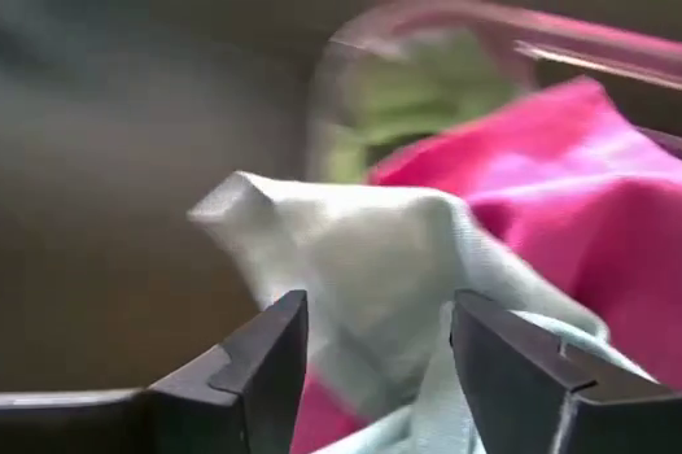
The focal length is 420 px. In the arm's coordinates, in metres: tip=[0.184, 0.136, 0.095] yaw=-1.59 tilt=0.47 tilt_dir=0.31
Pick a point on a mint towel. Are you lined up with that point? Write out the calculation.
Mint towel: at (376, 280)
Going straight down, the gripper lands at: (386, 300)
Offset right in the image ≈ -0.003 m
Offset up in the image ≈ 0.005 m
Image right, in the arm's axes = (cos(yaw), sin(yaw)) = (cos(-1.59), sin(-1.59)) = (-0.019, -1.000)
Image up, in the arm's axes = (-sin(yaw), cos(yaw)) = (1.000, -0.019)
Move = offset right × image right + offset up × image up = -0.003 × (-0.019, -1.000) + 0.005 × (1.000, -0.019) = (0.005, 0.003) m
Target = tip + move = (0.184, 0.136) + (0.005, 0.003) = (0.189, 0.139) m
Length of the move = √(0.005² + 0.003²) = 0.006 m
Lined up (within 0.02 m)? 0.006 < 0.02, so yes
